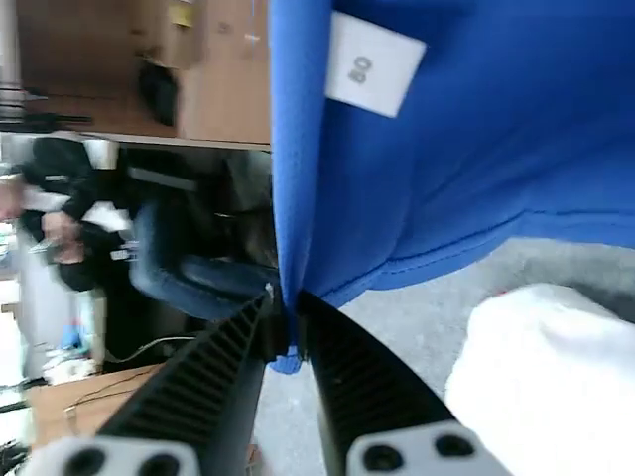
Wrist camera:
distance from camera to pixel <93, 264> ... 1.73 m
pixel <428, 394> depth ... 0.09 m
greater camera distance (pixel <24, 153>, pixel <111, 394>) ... pixel <111, 394>
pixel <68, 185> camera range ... 1.52 m
